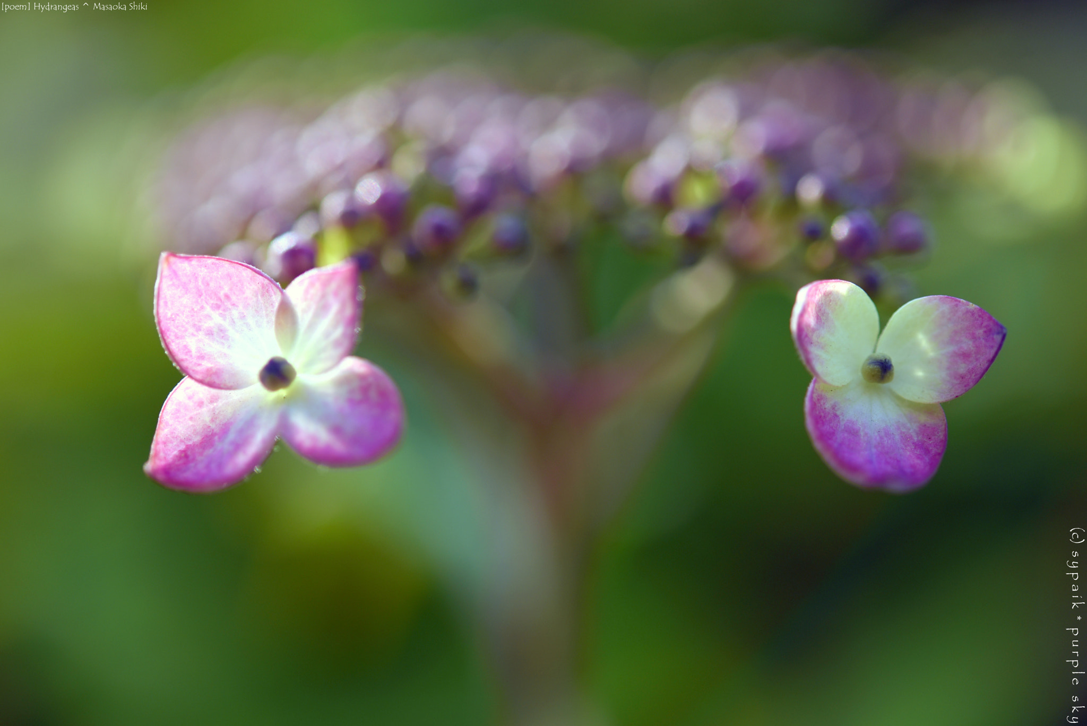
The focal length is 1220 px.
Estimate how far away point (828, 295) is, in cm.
11.1
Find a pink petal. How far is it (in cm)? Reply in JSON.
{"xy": [218, 319], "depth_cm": 11.6}
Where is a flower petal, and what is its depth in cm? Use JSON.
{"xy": [875, 435], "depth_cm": 11.0}
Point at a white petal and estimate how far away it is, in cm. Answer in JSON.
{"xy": [939, 347], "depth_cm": 11.4}
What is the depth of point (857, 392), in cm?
11.3
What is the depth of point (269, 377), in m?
0.112
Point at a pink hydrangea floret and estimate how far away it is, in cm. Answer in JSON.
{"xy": [263, 372], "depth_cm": 11.2}
